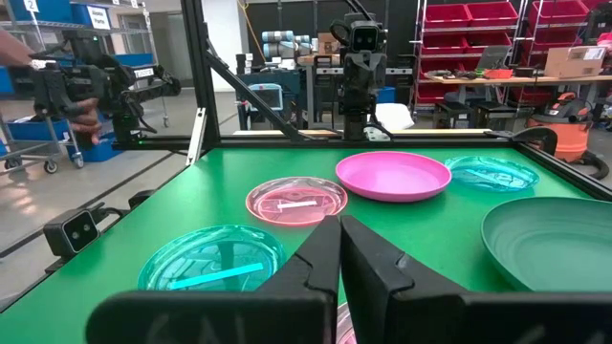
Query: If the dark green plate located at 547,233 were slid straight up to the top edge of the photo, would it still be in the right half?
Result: Yes.
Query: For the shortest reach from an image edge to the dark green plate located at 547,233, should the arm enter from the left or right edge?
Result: Right.
